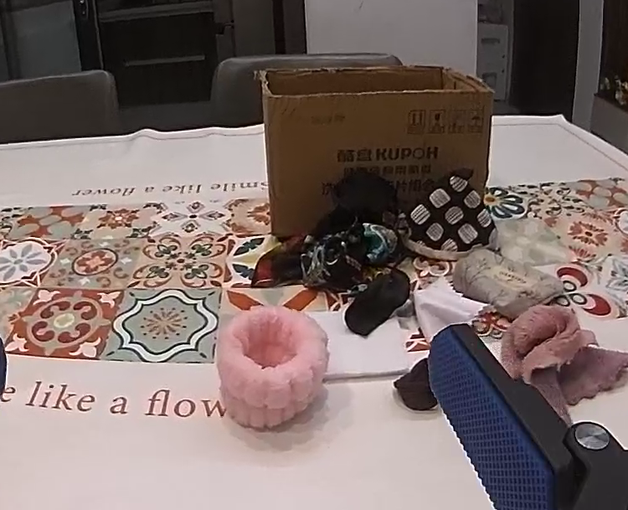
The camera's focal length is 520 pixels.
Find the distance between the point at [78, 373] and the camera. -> approx. 14.2 inches
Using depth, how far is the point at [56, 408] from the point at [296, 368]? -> approx. 7.0 inches
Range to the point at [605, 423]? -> approx. 12.4 inches
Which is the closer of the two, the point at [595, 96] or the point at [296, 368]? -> the point at [296, 368]
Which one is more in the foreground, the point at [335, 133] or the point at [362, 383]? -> the point at [362, 383]
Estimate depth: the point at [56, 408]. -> approx. 12.9 inches
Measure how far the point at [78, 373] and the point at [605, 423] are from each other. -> approx. 15.5 inches
